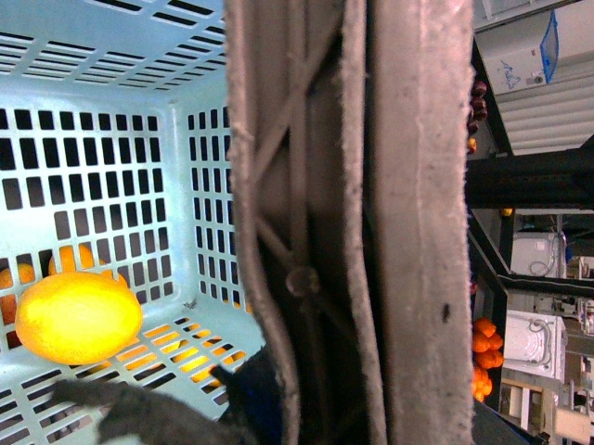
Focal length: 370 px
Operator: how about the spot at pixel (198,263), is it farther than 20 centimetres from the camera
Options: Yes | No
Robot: Yes
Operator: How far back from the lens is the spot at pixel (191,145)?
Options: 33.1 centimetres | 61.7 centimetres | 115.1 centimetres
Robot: 33.1 centimetres
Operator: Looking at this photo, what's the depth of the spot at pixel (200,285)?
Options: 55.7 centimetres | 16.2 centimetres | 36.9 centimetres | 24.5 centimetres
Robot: 36.9 centimetres
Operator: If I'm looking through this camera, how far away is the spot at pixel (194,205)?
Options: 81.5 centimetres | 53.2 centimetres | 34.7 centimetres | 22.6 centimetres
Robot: 34.7 centimetres
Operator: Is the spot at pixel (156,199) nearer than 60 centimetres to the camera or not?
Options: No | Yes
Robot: Yes
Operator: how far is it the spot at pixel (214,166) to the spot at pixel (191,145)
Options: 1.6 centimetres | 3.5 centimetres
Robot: 3.5 centimetres
